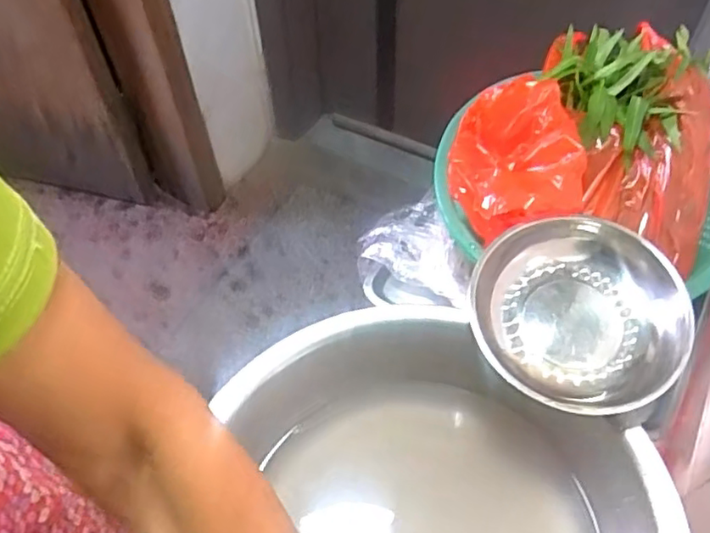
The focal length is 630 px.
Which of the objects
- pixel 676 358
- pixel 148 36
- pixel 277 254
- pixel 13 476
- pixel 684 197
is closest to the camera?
pixel 13 476

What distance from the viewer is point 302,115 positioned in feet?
5.963

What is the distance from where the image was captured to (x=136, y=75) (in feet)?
4.498

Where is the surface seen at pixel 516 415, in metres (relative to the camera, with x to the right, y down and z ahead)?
(0.172, 0.159, 0.662)

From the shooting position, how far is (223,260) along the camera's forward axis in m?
1.509

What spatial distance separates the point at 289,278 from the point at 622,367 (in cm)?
102.4

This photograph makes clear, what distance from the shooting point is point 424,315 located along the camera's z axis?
651 mm

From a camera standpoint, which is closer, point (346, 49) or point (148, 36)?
point (148, 36)

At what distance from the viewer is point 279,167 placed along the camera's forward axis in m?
1.843

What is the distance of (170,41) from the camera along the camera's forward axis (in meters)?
1.286

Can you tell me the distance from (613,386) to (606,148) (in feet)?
0.931

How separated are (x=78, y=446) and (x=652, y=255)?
529 mm

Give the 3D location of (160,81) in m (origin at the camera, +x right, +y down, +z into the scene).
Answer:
(-0.410, -0.393, 1.365)

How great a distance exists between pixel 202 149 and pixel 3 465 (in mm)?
1148

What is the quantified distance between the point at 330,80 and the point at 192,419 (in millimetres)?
1594

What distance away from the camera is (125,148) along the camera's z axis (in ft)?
5.018

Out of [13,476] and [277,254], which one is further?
[277,254]

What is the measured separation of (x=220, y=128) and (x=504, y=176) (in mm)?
1273

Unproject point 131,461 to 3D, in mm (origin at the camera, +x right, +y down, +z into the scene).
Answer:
(-97, 85, 283)

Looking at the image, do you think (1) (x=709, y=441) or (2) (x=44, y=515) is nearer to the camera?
(2) (x=44, y=515)

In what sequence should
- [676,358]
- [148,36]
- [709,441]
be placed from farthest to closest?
1. [148,36]
2. [709,441]
3. [676,358]

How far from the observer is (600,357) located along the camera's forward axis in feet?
1.956

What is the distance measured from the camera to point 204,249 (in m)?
1.533
